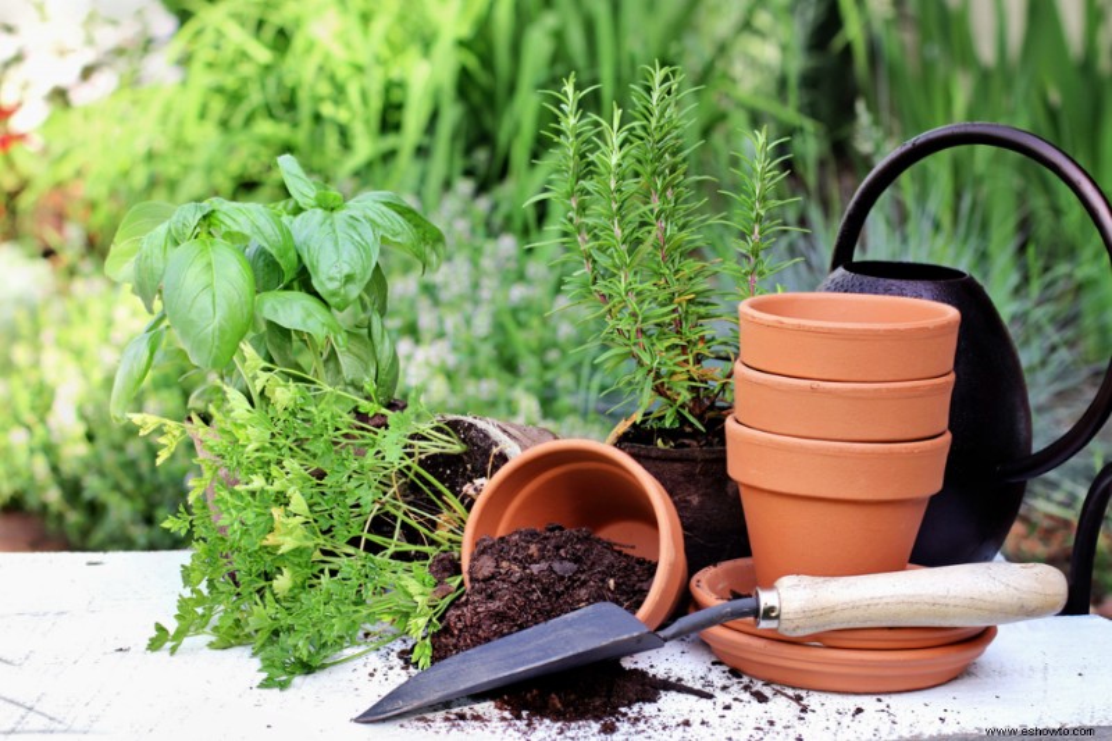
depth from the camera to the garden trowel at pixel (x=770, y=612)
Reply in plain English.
Depth: 76.5 cm.
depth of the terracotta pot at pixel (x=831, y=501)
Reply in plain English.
Depth: 79.2 cm.
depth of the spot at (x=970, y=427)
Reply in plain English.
Depth: 87.1 cm.
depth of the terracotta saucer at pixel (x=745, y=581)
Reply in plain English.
Depth: 87.1 cm.
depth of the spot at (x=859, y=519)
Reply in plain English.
Depth: 79.6 cm.
